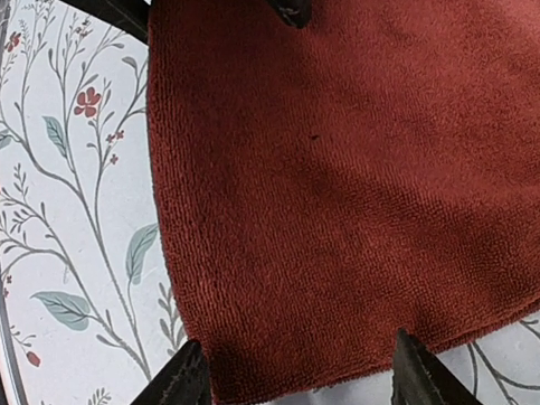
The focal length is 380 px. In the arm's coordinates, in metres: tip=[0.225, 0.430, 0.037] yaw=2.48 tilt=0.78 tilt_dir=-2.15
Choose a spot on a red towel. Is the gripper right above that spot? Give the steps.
Red towel: pixel (422, 162)
Where the gripper would land: (305, 347)
Offset right in the image ≈ 0.041 m
Offset up in the image ≈ 0.058 m
Image right, in the arm's axes = (cos(yaw), sin(yaw)) = (cos(2.48), sin(2.48)) = (-0.789, 0.614)
Image up, in the arm's axes = (-sin(yaw), cos(yaw)) = (-0.614, -0.789)
Move = offset right · image right + offset up · image up = 0.041 · (-0.789, 0.614) + 0.058 · (-0.614, -0.789) = (-0.068, -0.021) m
Goal = tip + move = (0.225, 0.430) + (-0.068, -0.021) = (0.157, 0.409) m
Distance to move = √((-0.068)² + (-0.021)²) = 0.071 m
Lined up (within 0.02 m)? 0.071 ≥ 0.02, so no
